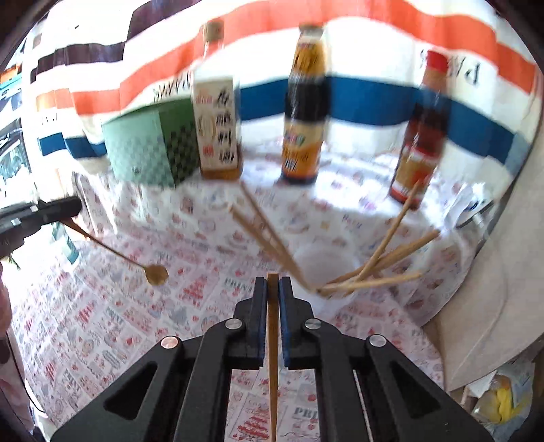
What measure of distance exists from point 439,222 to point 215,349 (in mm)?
359

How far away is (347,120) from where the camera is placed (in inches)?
8.83

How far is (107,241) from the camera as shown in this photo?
1.346 feet

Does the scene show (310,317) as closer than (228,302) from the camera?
Yes

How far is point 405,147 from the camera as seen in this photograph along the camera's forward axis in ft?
0.794

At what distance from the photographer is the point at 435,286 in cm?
31.4

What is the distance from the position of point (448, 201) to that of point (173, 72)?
1.861 feet

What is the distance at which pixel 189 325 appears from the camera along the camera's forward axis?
0.279 m

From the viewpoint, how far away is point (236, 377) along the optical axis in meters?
0.224

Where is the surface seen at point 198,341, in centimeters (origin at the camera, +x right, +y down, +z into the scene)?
(-3.0, 4.5, 7.1)

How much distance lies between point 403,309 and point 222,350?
374 millimetres

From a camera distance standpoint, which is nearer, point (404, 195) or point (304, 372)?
point (304, 372)

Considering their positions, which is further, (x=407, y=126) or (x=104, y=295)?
(x=104, y=295)

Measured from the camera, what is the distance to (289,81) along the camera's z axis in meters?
0.225

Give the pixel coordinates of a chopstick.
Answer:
(272, 340)

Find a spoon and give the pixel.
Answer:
(156, 274)

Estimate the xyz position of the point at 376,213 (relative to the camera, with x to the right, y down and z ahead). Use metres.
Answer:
(0.148, -0.023, 0.272)

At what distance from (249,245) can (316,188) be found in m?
0.158

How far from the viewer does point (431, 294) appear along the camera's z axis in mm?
325
